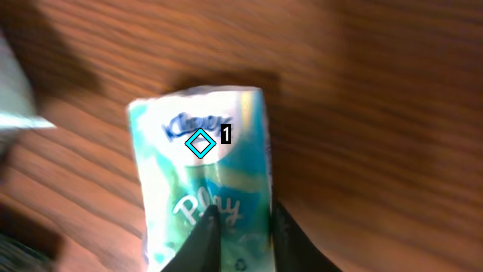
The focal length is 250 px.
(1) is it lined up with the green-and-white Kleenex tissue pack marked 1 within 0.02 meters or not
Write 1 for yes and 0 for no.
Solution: 0
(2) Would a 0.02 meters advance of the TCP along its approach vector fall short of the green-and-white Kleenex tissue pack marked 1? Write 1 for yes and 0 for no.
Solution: 0
